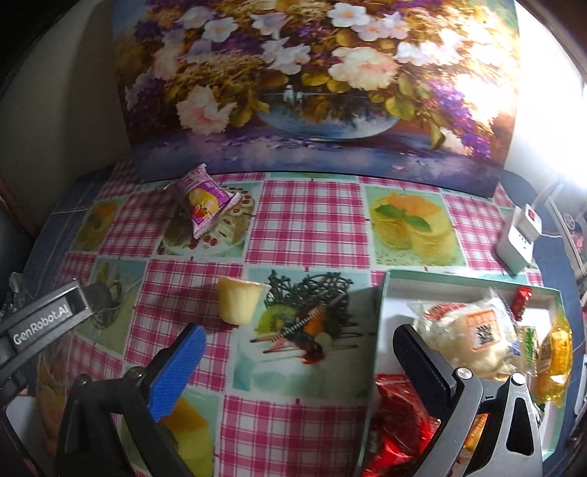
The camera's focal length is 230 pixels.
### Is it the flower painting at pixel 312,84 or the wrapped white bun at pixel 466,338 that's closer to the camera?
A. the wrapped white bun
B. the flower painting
A

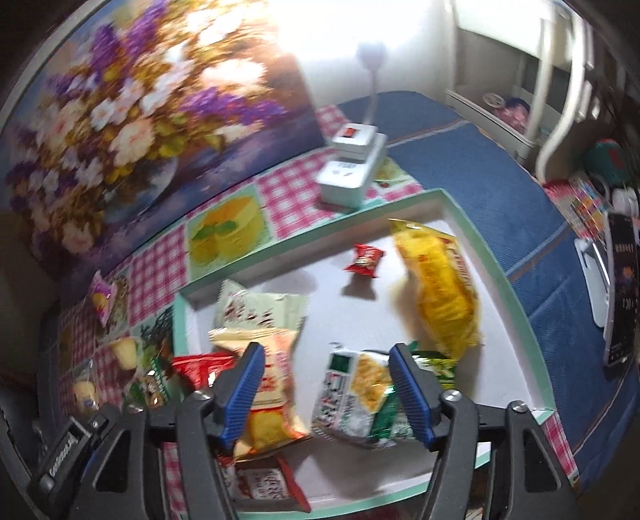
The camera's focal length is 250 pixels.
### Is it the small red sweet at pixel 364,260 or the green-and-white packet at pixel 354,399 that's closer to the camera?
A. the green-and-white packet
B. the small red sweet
A

